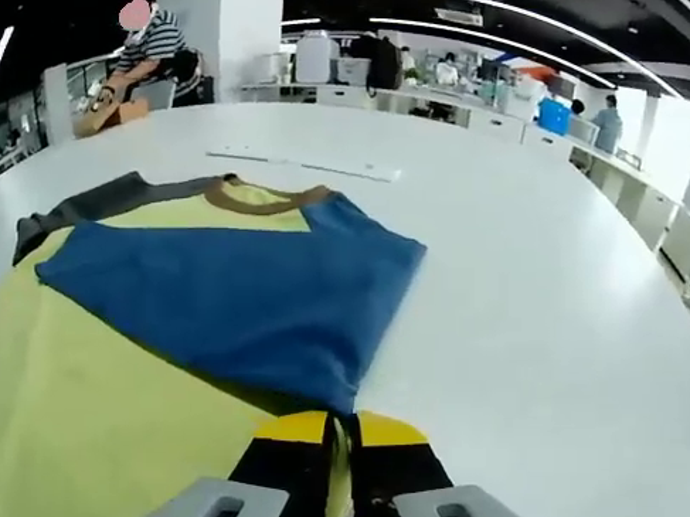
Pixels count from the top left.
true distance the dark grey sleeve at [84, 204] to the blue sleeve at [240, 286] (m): 0.269
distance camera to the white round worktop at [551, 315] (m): 0.173
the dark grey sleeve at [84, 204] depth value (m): 0.251
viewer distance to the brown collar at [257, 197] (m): 0.277
